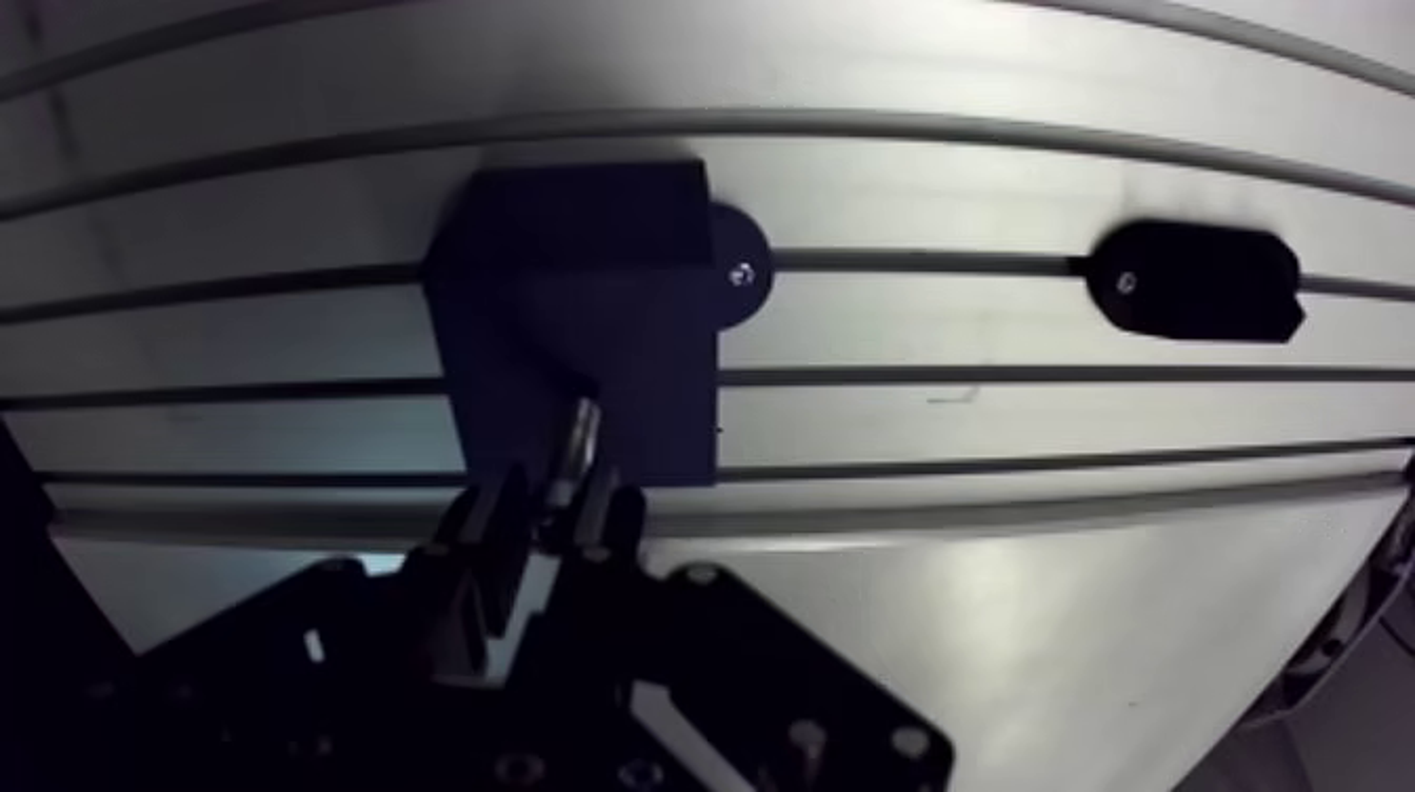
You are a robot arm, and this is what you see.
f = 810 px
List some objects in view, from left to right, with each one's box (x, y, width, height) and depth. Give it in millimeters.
1. black plastic bracket: [421, 162, 352, 325], 197 mm
2. black plastic bracket: [1076, 219, 230, 124], 257 mm

